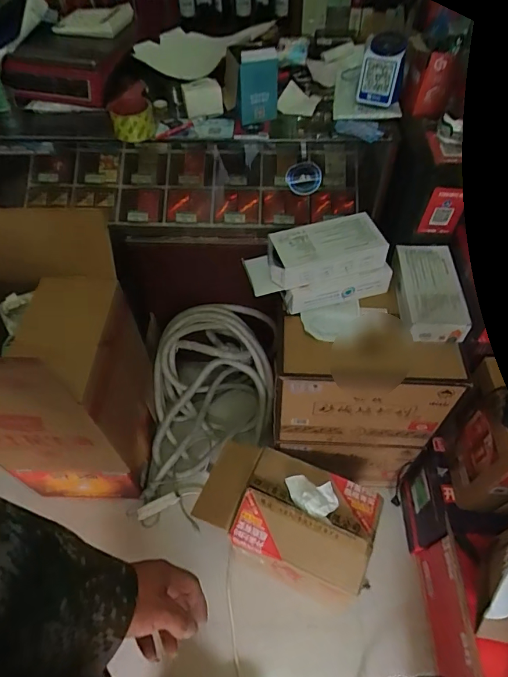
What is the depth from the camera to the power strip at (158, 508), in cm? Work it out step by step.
Opposite edges: (137, 518), (178, 497)
True size parallel to the image plane ≈ 13.8 cm
Apparent size = √((178 − 137)² + (518 − 497)²) = 46 px
Focal length ≈ 430 px
Distance from the camera = focal length × true size ÷ apparent size = 430 × 13.8 ÷ 46 = 129.0 cm
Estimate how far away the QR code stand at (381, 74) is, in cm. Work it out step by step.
Opposite edges: (389, 31), (376, 107)
True size parallel to the image plane ≈ 16.4 cm
Apparent size = √((389 − 376)² + (107 − 31)²) = 77 px
Distance from the camera = focal length × true size ÷ apparent size = 430 × 16.4 ÷ 77 = 91.6 cm
